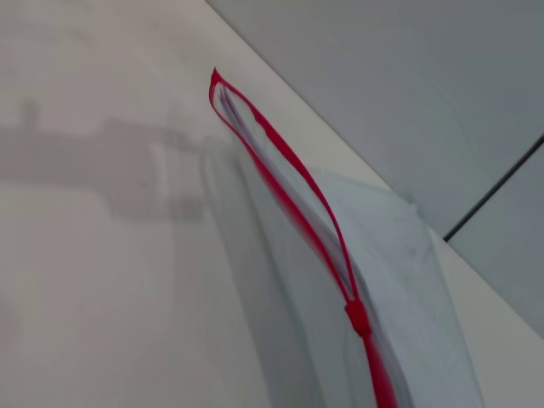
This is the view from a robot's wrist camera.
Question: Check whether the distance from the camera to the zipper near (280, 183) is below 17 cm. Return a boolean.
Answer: False

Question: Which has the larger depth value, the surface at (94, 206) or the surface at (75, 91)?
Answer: The surface at (75, 91)

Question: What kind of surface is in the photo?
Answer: It is a plain, smooth, pale surface with a soft shadow falling across it.

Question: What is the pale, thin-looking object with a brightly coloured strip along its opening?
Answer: It looks like a pouch or bag with a zipper-like closure.

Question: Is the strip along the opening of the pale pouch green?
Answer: No, it's red.

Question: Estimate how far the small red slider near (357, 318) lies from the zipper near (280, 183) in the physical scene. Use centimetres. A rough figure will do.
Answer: 12 cm

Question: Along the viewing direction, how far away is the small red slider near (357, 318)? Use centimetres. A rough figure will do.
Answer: 33 cm

